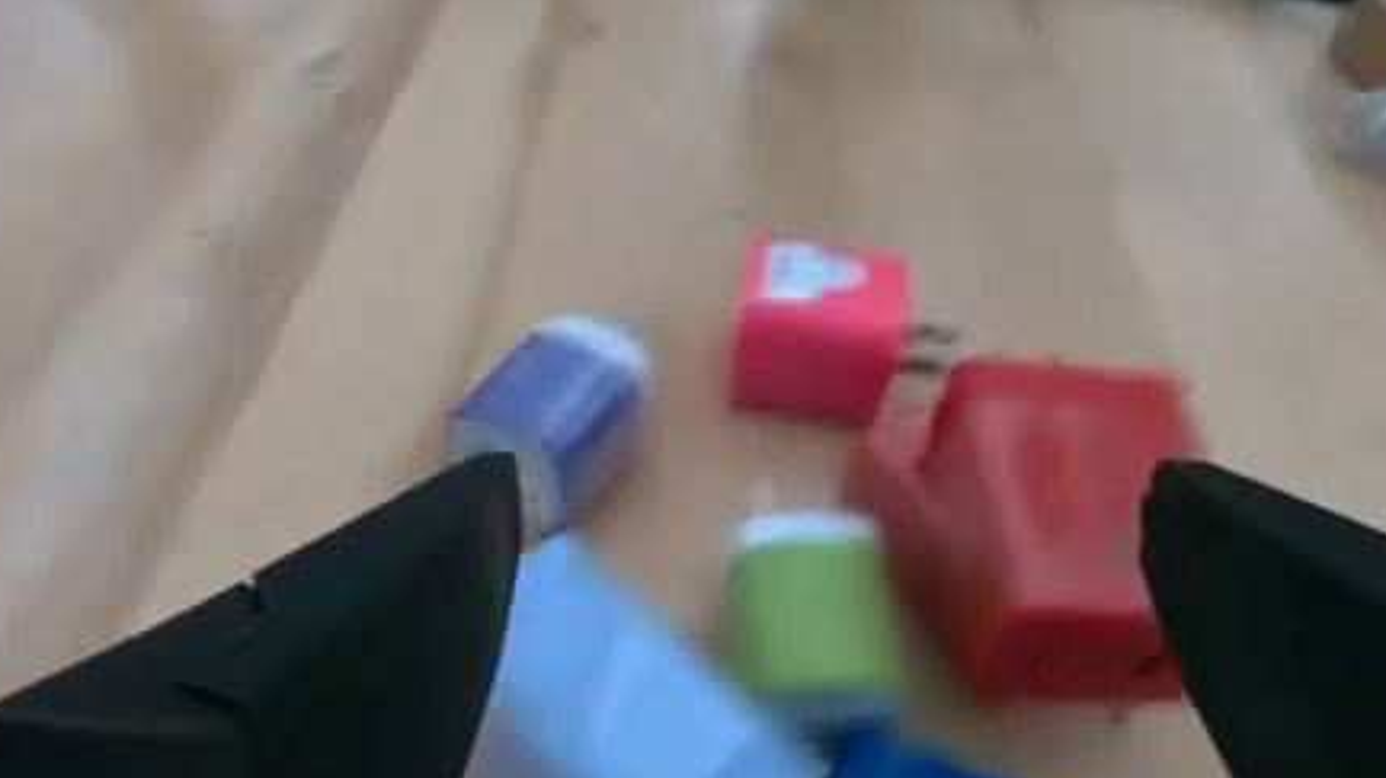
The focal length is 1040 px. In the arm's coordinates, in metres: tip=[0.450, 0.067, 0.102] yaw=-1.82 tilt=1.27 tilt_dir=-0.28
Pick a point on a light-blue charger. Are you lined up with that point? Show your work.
Light-blue charger: pixel (641, 744)
Spot straight below the gripper: (748, 764)
Offset right in the image: about -0.015 m
Offset up in the image: about 0.002 m
Image right, in the arm's axes = (cos(yaw), sin(yaw)) = (cos(-1.82), sin(-1.82)) = (-0.247, -0.969)
Image up, in the arm's axes = (-sin(yaw), cos(yaw)) = (0.969, -0.247)
Move = offset right * image right + offset up * image up = -0.015 * (-0.247, -0.969) + 0.002 * (0.969, -0.247) = (0.006, 0.014) m
Goal = tip + move = (0.450, 0.067) + (0.006, 0.014) = (0.456, 0.081) m
Length of the move = sqrt(0.006^2 + 0.014^2) = 0.015 m
Lined up (within 0.02 m)? 0.015 < 0.02, so yes
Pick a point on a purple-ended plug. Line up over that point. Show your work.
Purple-ended plug: pixel (552, 414)
Spot straight below the gripper: (748, 764)
Offset right in the image: about -0.037 m
Offset up in the image: about 0.076 m
Image right, in the arm's axes = (cos(yaw), sin(yaw)) = (cos(-1.82), sin(-1.82)) = (-0.247, -0.969)
Image up, in the arm's axes = (-sin(yaw), cos(yaw)) = (0.969, -0.247)
Move = offset right * image right + offset up * image up = -0.037 * (-0.247, -0.969) + 0.076 * (0.969, -0.247) = (0.083, 0.017) m
Goal = tip + move = (0.450, 0.067) + (0.083, 0.017) = (0.533, 0.084) m
Length of the move = sqrt(0.083^2 + 0.017^2) = 0.085 m
Lined up to begin with (within 0.02 m)? 0.085 >= 0.02, so no
